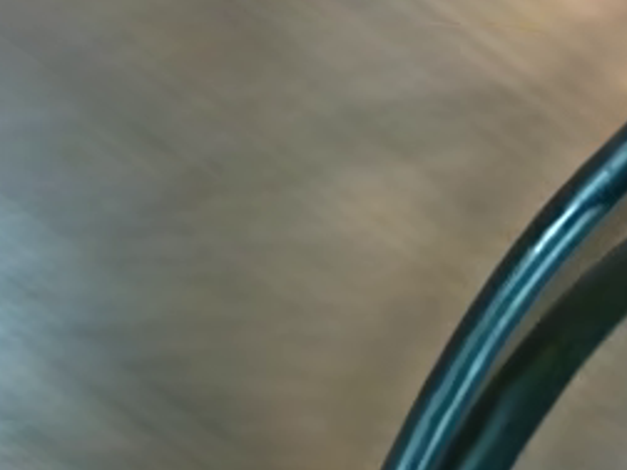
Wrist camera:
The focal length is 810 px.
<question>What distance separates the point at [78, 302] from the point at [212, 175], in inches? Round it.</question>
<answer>1 inch</answer>
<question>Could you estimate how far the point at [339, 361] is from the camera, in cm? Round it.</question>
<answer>10 centimeters</answer>
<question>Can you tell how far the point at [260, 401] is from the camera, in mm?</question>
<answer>97 millimeters</answer>
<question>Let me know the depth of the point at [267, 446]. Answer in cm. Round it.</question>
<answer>10 centimeters</answer>
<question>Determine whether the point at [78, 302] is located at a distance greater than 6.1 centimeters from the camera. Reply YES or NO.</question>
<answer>YES</answer>
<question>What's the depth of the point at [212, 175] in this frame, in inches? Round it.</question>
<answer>4 inches</answer>
